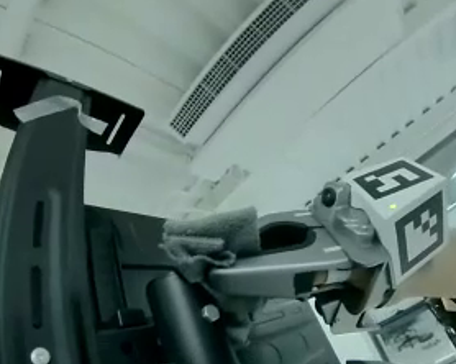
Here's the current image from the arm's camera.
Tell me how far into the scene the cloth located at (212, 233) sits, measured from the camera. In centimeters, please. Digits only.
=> 17
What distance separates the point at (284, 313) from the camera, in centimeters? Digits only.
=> 30
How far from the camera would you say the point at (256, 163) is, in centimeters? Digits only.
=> 190
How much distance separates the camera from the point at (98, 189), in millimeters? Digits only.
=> 1886
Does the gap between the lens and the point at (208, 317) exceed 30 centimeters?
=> nope
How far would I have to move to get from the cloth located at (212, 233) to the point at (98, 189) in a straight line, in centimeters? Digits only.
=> 198
